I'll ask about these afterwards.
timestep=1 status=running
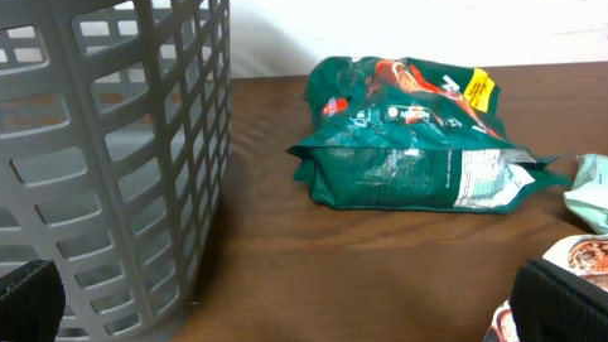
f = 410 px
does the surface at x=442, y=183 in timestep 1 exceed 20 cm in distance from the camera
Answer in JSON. {"value": true}
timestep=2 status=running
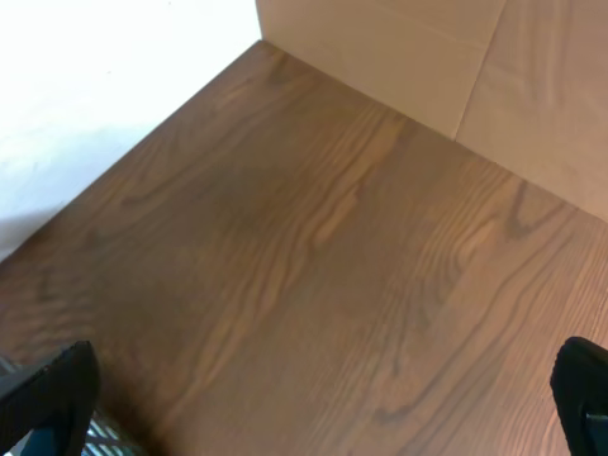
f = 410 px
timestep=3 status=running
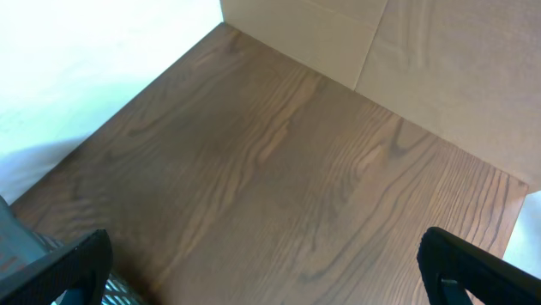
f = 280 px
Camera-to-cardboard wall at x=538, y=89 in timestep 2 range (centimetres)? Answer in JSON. {"value_cm": 47.6}
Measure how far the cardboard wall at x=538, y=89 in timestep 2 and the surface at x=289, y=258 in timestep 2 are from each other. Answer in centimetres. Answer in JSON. {"value_cm": 38.3}
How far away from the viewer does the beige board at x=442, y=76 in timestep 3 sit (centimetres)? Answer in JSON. {"value_cm": 48.4}
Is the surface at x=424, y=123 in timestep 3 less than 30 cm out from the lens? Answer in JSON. {"value": false}
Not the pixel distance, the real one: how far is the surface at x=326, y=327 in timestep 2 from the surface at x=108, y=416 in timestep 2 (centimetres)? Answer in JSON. {"value_cm": 28.0}
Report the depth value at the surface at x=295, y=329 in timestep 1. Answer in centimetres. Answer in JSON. {"value_cm": 28.1}
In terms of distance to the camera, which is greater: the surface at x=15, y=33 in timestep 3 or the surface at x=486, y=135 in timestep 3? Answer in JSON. {"value": "surface at x=486, y=135 in timestep 3"}
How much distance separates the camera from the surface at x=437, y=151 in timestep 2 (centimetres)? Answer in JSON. {"value_cm": 63.1}
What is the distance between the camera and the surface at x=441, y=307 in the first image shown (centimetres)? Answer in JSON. {"value_cm": 29.3}
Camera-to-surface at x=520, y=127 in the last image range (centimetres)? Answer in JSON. {"value_cm": 46.4}
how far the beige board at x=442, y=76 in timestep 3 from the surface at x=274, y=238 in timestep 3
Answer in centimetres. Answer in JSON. {"value_cm": 41.5}
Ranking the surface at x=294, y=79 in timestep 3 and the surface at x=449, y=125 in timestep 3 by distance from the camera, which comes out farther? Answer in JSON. {"value": "surface at x=294, y=79 in timestep 3"}
